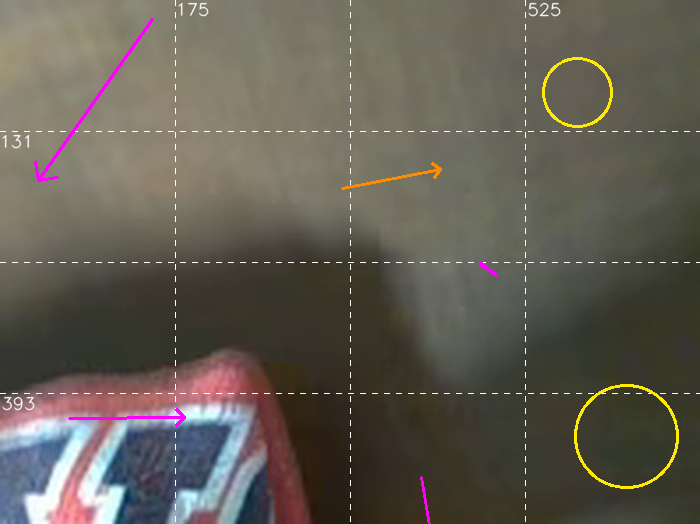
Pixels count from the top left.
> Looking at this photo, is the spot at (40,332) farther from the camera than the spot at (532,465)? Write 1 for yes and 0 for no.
1
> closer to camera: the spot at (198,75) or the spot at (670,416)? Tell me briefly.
Looks like the spot at (670,416).
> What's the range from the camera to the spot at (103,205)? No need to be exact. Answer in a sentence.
I'd estimate 129 millimetres.
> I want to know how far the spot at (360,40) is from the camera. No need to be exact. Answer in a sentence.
I'd estimate 117 millimetres.
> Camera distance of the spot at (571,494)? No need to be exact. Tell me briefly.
107 millimetres, roughly.
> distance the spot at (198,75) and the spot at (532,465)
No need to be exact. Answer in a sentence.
The distance is about 54 millimetres.
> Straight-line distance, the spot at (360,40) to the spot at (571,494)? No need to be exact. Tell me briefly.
Around 48 millimetres, point to point.
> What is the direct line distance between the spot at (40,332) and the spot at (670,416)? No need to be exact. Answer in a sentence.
I get 71 millimetres.
